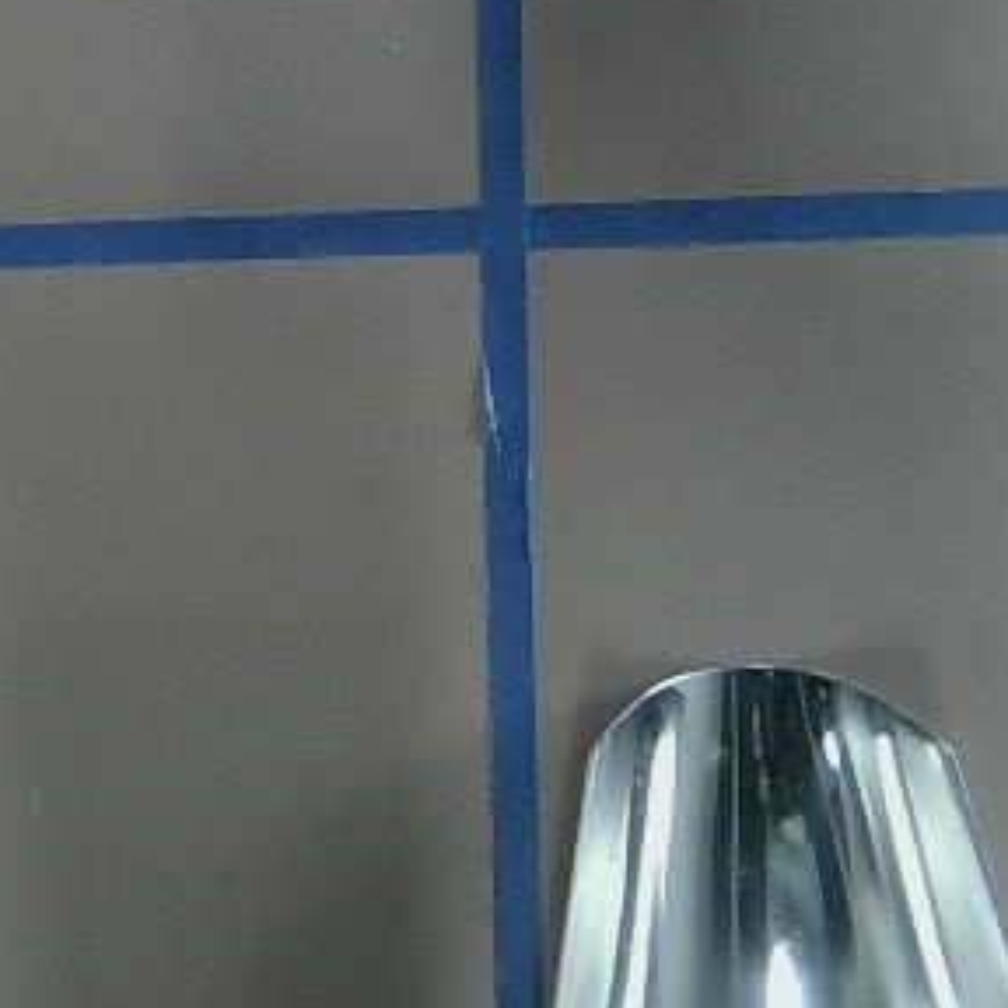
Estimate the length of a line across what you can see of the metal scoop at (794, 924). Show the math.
Physical size ≈ 8.2 cm
Opposite edges: (568, 924), (999, 924)
Size in pixels = 999 - 568 = 431 px
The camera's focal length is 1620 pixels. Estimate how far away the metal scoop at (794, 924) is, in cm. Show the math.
Depth = focal length × physical size / size in pixels = 1620 × 8.2 / 431 = 30.8 cm
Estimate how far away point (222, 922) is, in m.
0.348
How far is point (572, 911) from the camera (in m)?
0.322
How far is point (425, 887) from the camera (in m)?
0.343
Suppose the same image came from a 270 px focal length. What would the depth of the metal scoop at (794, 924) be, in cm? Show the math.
Depth = focal length × physical size / size in pixels = 270 × 8.2 / 431 = 5.1 cm
